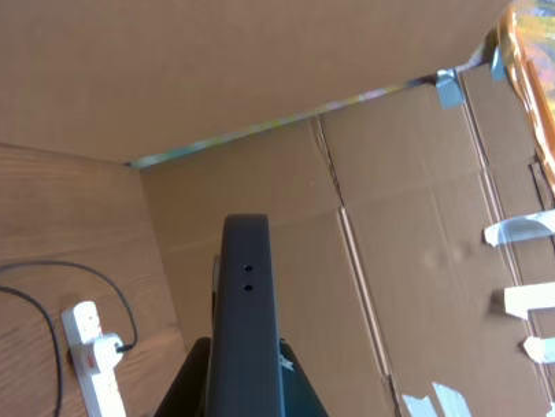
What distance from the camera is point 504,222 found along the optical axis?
3.078 feet

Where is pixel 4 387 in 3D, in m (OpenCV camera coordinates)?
(-0.330, 0.217, 0.518)

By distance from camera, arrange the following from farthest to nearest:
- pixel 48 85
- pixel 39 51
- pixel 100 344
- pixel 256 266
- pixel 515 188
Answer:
pixel 515 188 → pixel 100 344 → pixel 48 85 → pixel 39 51 → pixel 256 266

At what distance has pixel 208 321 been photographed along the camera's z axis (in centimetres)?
103.5

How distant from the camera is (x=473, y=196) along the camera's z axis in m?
0.95

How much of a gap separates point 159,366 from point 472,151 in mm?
784

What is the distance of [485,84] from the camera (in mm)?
939

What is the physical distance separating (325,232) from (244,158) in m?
0.25

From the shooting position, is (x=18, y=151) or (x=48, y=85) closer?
(x=48, y=85)

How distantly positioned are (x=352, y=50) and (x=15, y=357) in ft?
2.04

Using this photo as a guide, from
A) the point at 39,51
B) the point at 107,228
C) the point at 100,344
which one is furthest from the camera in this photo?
the point at 107,228

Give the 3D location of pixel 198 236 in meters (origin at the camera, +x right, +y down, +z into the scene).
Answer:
(-0.188, 0.066, 1.039)

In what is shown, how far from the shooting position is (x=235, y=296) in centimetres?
9.0

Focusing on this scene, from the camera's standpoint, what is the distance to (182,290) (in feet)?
3.43

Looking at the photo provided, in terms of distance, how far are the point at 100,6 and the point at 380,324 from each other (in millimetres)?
827

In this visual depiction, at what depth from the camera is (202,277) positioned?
1.04 metres

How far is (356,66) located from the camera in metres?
0.74

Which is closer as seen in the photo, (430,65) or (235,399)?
(235,399)

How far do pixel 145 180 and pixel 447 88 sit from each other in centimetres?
70.6

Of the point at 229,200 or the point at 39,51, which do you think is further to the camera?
the point at 229,200

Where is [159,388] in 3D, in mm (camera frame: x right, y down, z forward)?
(-237, 361, 882)

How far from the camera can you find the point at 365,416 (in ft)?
3.24

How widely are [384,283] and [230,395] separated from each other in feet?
3.10
